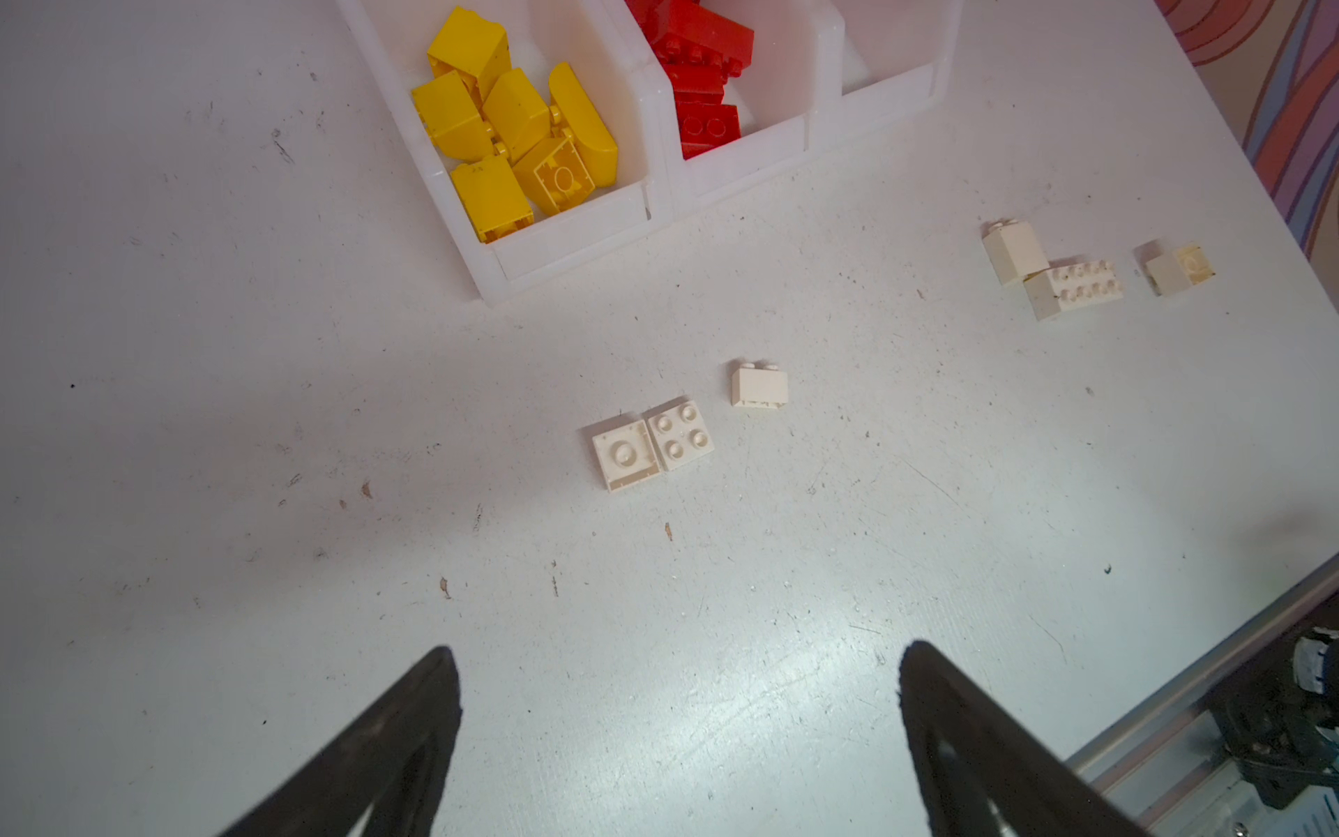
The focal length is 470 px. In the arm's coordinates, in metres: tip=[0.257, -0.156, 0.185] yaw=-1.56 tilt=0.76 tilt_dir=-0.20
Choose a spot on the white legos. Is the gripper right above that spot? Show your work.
White legos: pixel (642, 443)
Where the gripper would land: (606, 597)
Error right in the picture: about 0.018 m
Error up in the picture: about 0.080 m
Picture right, in the arm's axes = (cos(yaw), sin(yaw)) = (cos(-1.56), sin(-1.56)) = (0.011, -1.000)
Picture up, in the arm's axes = (-sin(yaw), cos(yaw)) = (1.000, 0.011)
Move = error right * picture right + error up * picture up = 0.018 * (0.011, -1.000) + 0.080 * (1.000, 0.011) = (0.080, -0.017) m
Target = tip + move = (0.257, -0.156) + (0.080, -0.017) = (0.337, -0.173) m
Length of the move = sqrt(0.080^2 + (-0.017)^2) = 0.082 m
Lined up (within 0.02 m)? 0.082 >= 0.02, so no
